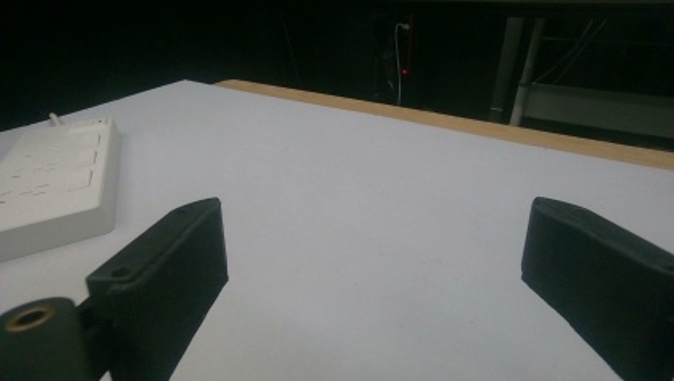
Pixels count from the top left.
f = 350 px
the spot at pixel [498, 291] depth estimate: 201mm
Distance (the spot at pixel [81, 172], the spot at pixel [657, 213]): 466mm
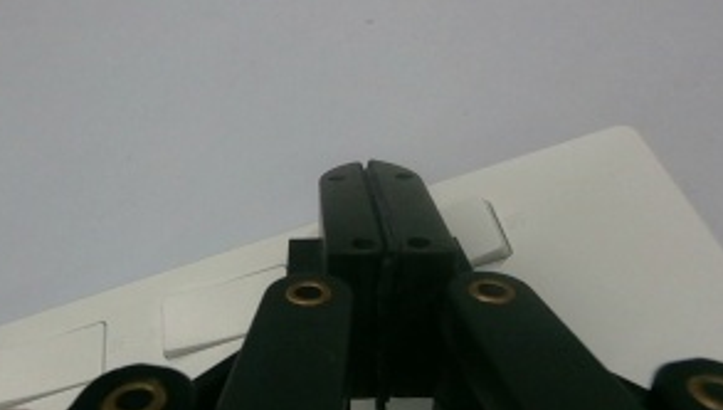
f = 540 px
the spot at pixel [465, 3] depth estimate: 190mm
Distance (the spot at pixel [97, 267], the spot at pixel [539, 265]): 131mm
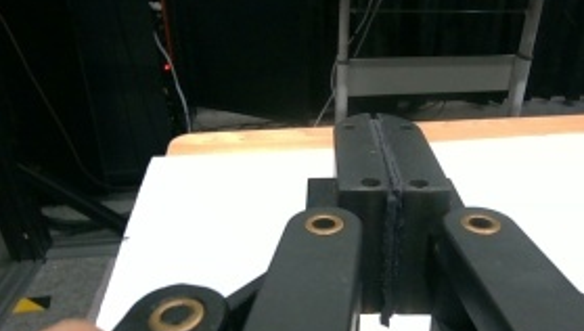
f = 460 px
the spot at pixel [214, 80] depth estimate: 2098mm
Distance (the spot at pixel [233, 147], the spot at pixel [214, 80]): 1651mm
